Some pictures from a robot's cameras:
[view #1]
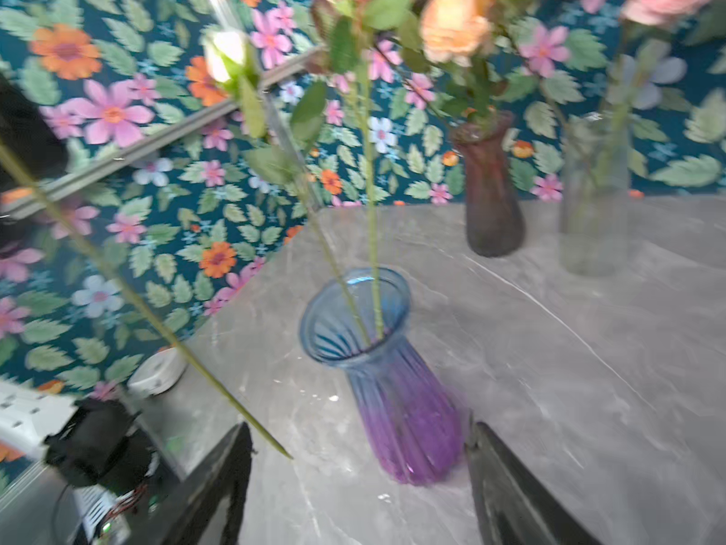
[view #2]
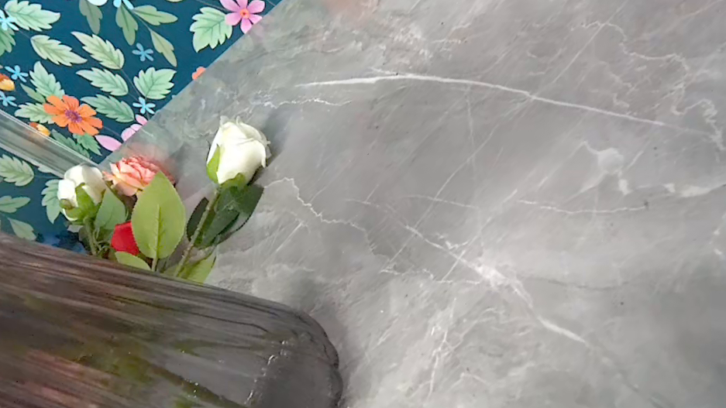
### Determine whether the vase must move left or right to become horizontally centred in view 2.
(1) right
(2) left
(1)

